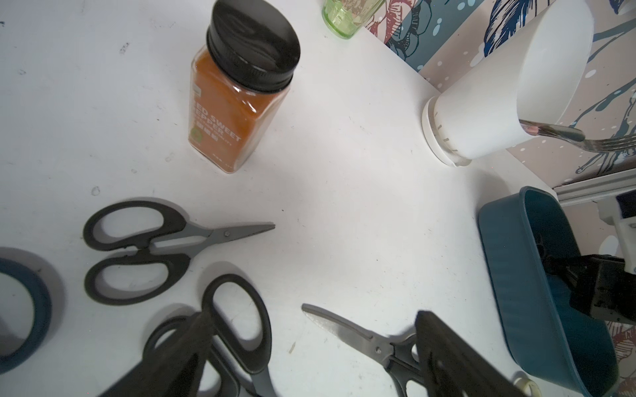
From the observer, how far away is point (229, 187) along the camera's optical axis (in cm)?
18.4

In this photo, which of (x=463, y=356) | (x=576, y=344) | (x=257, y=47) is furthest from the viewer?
(x=576, y=344)

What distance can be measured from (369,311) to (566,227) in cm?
37.4

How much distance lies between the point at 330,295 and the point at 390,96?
0.927 feet

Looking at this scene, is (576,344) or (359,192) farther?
(576,344)

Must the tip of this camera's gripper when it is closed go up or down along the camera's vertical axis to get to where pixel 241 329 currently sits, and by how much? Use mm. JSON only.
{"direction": "down", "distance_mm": 41}

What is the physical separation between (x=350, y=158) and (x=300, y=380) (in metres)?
0.202

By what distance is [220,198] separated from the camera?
0.178 metres

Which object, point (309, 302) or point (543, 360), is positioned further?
point (543, 360)

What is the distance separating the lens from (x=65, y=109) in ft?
0.479

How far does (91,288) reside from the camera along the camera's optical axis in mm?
126

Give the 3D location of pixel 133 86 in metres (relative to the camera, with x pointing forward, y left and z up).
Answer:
(0.169, 0.138, 0.077)

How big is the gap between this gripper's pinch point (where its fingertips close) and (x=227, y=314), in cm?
9.3

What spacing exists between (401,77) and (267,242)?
0.343 m

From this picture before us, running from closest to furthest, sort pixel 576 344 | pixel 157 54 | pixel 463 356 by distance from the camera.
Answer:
pixel 463 356, pixel 157 54, pixel 576 344

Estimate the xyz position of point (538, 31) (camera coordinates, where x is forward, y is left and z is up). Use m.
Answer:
(0.236, -0.237, 0.162)

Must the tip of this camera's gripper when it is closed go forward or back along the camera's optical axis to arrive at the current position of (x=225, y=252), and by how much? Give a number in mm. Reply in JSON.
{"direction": "forward", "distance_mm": 73}

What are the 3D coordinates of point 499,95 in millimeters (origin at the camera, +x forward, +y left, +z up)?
(262, -218, 109)

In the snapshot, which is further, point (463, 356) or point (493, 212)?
point (493, 212)

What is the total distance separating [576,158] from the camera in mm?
564

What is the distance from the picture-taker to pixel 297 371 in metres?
0.170

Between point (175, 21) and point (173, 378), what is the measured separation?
0.253 m

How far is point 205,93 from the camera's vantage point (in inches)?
4.72

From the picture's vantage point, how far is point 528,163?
1.907 ft

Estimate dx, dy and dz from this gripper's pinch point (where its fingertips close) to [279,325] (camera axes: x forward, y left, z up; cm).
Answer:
(7.7, 2.7, -4.5)

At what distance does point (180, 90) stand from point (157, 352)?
184 millimetres

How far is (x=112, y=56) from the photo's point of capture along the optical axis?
6.63 inches
